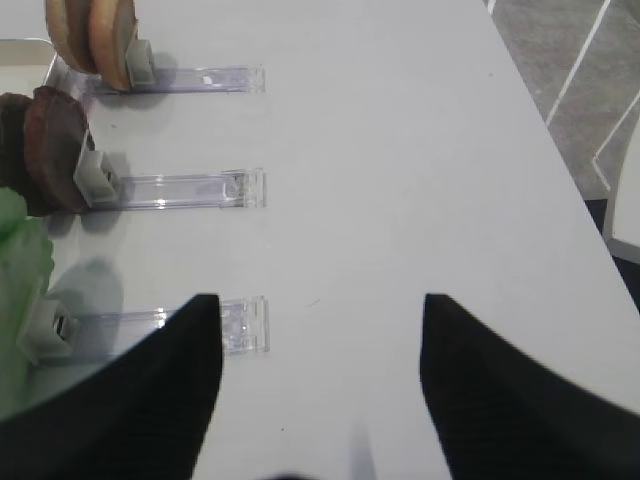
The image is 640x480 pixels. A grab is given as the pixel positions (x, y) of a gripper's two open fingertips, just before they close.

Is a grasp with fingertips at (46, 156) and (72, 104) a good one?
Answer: No

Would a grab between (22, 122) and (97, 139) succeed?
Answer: Yes

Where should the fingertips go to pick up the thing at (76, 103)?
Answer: [[15, 142], [97, 136]]

